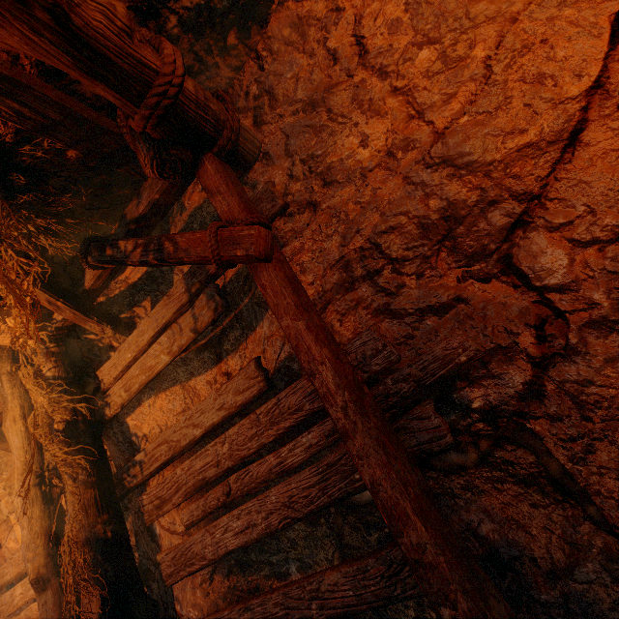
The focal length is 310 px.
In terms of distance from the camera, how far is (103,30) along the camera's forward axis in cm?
146

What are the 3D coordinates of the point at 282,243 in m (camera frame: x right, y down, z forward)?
(-0.21, -0.53, 2.47)

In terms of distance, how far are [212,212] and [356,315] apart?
6.18ft

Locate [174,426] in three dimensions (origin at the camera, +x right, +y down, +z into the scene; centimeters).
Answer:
(-111, 96, 255)

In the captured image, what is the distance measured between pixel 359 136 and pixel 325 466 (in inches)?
88.1

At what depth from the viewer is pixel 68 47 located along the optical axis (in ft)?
4.62

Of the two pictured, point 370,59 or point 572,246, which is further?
point 370,59

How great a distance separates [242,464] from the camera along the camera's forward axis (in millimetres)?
2605

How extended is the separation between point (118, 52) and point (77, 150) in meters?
0.96

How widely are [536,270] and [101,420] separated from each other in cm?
382

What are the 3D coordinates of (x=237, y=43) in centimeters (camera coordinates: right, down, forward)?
(-58, -216, 251)

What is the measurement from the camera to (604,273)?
149 centimetres

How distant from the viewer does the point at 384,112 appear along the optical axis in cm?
214

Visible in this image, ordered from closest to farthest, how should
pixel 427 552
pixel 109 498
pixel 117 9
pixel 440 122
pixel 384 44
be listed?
pixel 427 552
pixel 117 9
pixel 440 122
pixel 384 44
pixel 109 498

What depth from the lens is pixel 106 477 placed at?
111 inches

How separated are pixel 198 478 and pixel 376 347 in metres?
1.77

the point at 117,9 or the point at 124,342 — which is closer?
the point at 117,9

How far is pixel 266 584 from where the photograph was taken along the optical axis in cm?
240

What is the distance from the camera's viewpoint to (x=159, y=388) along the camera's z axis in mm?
2988

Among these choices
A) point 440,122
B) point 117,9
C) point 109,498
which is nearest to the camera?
point 117,9

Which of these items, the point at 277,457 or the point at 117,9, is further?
the point at 277,457

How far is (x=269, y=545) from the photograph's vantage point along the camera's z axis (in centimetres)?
244

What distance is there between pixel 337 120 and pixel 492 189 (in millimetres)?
1249
